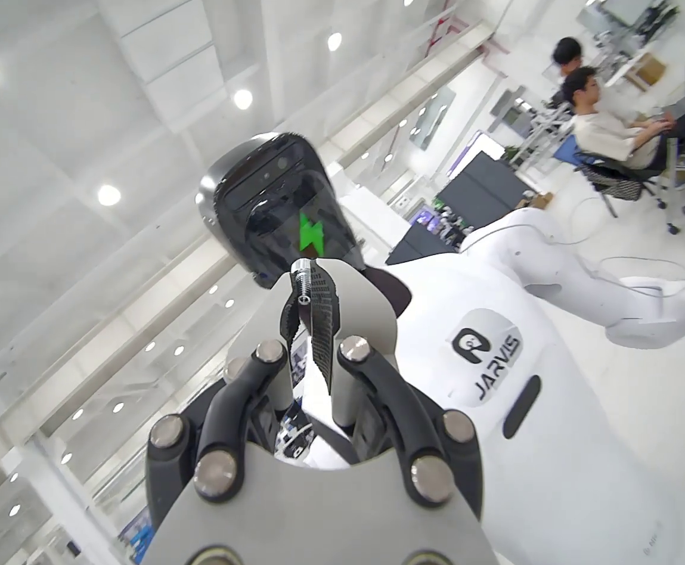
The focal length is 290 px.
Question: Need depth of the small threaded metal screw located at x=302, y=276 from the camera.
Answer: 13 cm

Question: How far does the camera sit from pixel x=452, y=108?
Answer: 535 cm

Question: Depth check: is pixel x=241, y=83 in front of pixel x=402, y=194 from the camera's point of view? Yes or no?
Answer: Yes

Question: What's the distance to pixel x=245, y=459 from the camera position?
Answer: 6 cm

